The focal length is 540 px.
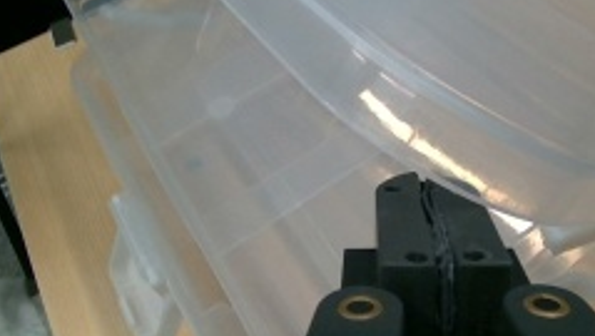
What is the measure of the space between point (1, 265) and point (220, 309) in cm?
111.2

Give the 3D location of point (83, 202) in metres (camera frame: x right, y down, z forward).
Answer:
(-0.158, 0.026, 0.432)

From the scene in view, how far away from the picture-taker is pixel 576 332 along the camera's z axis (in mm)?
60

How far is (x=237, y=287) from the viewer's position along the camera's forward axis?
1.071 ft

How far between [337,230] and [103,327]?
6.30 inches

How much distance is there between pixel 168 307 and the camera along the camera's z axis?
270 mm

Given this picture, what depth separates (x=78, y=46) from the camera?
0.57m

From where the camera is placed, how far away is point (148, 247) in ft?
0.85

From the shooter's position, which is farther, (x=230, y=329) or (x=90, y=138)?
(x=90, y=138)

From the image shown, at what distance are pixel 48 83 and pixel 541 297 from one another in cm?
54.9

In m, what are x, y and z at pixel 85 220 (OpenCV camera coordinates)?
(-0.152, 0.039, 0.421)

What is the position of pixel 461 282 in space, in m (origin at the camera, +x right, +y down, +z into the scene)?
(0.024, 0.017, 0.075)

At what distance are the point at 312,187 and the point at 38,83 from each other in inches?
12.95

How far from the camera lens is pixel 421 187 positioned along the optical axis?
0.389 ft

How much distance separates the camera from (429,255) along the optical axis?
7.9 centimetres

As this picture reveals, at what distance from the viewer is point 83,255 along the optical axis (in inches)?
15.73

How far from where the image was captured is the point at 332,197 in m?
0.34

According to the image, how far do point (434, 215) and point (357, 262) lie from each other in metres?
0.02
